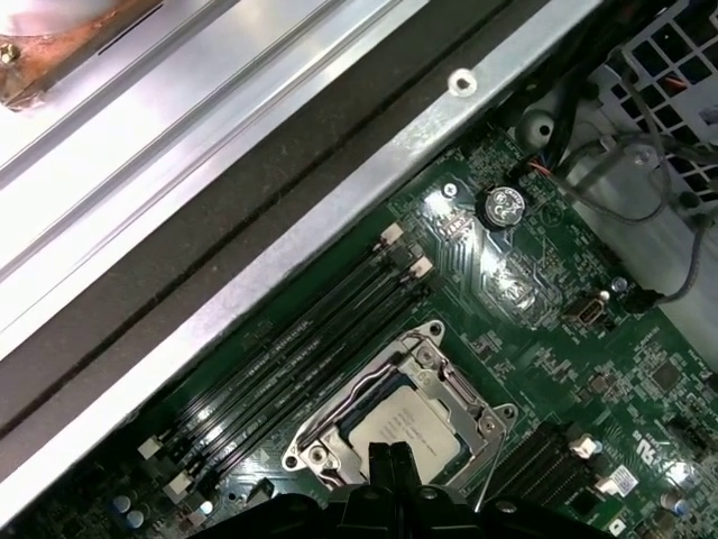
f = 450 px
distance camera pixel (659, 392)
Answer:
22.8 cm
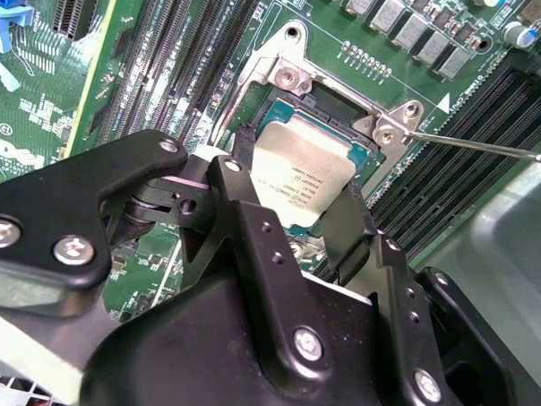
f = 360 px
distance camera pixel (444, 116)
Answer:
14.3 cm
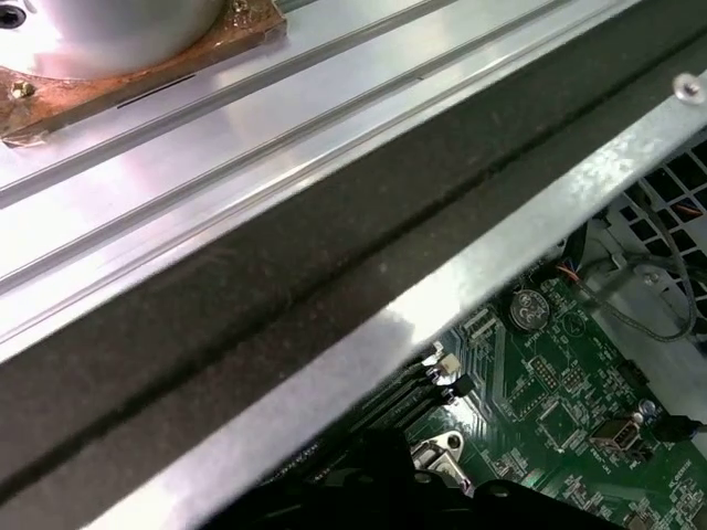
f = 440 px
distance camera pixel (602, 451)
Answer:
19.6 cm
